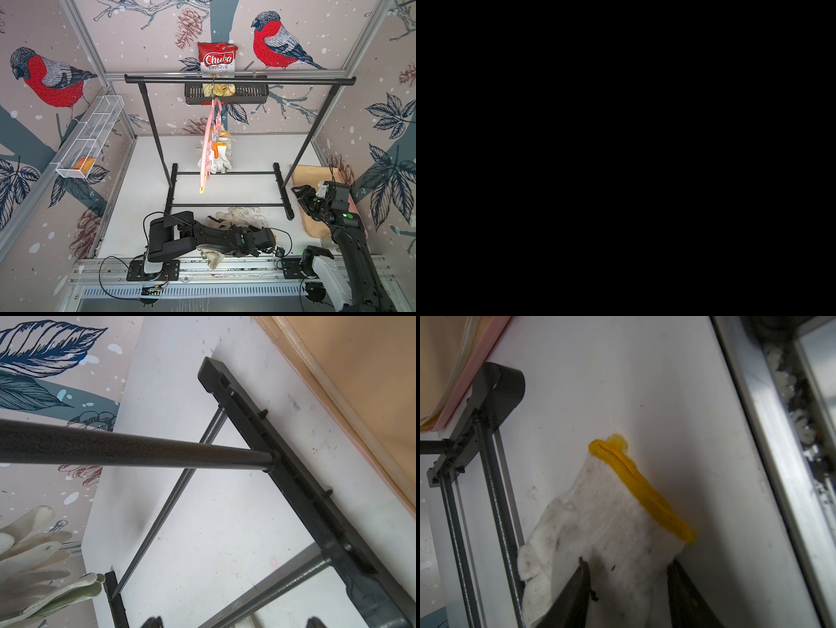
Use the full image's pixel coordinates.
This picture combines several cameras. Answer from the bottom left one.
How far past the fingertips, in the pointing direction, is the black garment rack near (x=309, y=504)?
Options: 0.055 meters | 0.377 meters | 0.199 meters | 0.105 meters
0.105 meters
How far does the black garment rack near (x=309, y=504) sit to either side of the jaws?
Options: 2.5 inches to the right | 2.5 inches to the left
2.5 inches to the right
